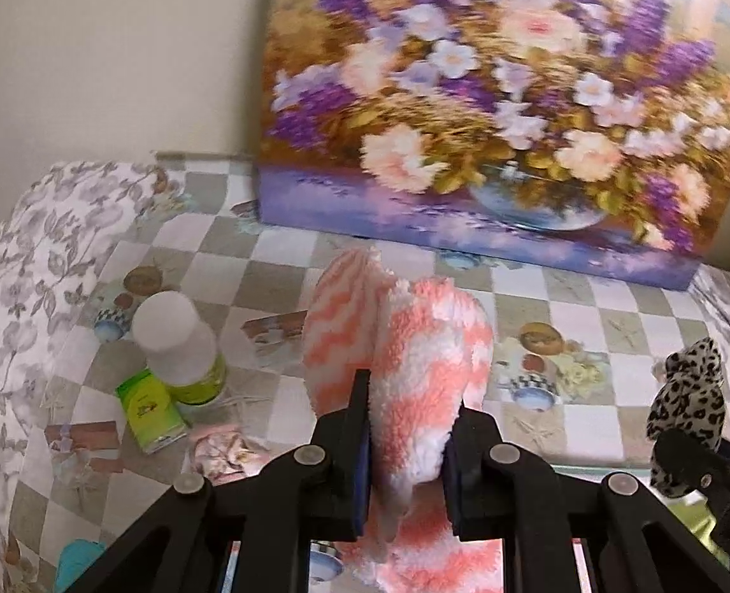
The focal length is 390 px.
Q: For this image, determine the depth of the spot at column 191, row 484. Use a full sentence.
A: From where the picture was taken, the spot at column 191, row 484 is about 0.071 metres away.
Q: depth from camera for the spot at column 648, row 223
Use a full sentence.
A: In camera coordinates, the spot at column 648, row 223 has a depth of 0.374 metres.
Q: Which one's nearer, the spot at column 339, row 535 or the spot at column 183, row 467? Use a full sentence.
A: Of the spot at column 183, row 467 and the spot at column 339, row 535, the one nearer the lens is the spot at column 339, row 535.
Q: What's the spatial distance between the spot at column 183, row 467 and the spot at column 648, row 223? Use a full sentence.
A: The segment joining the spot at column 183, row 467 and the spot at column 648, row 223 has a length of 0.548 metres.
Q: Which is the more distant of the spot at column 476, row 151 and the spot at column 595, row 459? Use a full sentence.
A: From the camera's viewpoint, the farther of the spot at column 476, row 151 and the spot at column 595, row 459 is the spot at column 476, row 151.
Q: What's the distance from my viewpoint to the spot at column 135, row 221? Use a full sentence.
A: Relative to the camera, the spot at column 135, row 221 sits at a depth of 0.435 metres.
Q: Calculate the distance from the spot at column 339, row 535 to the spot at column 135, row 221. Use a full sentence.
A: Measured in 3D, the distance from the spot at column 339, row 535 to the spot at column 135, row 221 is 0.488 metres.
Q: The spot at column 595, row 459 and the spot at column 191, row 484: distance? Use a full sentence.
A: The spot at column 191, row 484 lies at a distance from the spot at column 595, row 459 of about 0.352 metres.
